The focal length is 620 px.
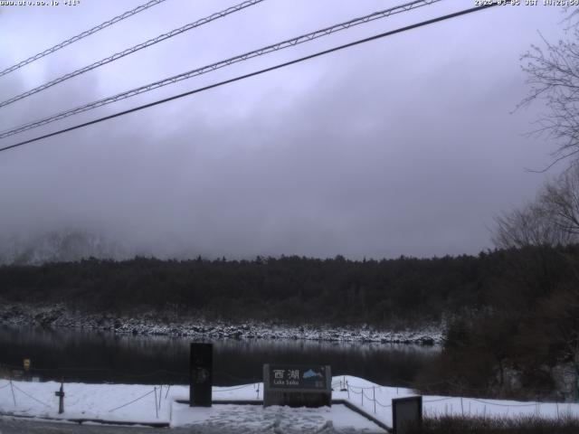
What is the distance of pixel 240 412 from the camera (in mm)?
19938

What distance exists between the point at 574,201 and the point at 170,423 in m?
25.8

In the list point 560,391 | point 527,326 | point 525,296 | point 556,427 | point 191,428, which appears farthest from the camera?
point 525,296

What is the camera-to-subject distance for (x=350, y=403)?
2153cm

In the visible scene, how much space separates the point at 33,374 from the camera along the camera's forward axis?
150ft

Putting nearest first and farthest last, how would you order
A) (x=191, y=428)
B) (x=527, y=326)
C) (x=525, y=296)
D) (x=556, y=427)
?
(x=556, y=427) → (x=191, y=428) → (x=527, y=326) → (x=525, y=296)

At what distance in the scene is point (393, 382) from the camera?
2015 inches

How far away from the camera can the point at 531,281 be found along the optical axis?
47875mm

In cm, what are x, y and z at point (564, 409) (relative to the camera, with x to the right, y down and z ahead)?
(865, 604, 1956)

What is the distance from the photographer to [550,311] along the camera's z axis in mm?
36781

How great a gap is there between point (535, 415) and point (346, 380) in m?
13.2

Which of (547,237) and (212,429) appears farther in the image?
(547,237)

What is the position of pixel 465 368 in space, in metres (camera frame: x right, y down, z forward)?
(11.24, 9.68, 39.81)

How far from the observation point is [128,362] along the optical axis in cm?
6812

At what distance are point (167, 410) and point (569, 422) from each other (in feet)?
38.5

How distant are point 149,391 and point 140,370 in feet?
125

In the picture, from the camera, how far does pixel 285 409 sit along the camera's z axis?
812 inches

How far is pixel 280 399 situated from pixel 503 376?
77.8 feet

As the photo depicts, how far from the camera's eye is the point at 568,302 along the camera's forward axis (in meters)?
34.7

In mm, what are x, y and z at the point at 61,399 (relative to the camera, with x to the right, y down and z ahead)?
(-7166, 5741, 19625)

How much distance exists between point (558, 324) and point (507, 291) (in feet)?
45.6

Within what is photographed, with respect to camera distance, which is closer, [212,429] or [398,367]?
[212,429]

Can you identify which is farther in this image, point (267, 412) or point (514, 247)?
point (514, 247)
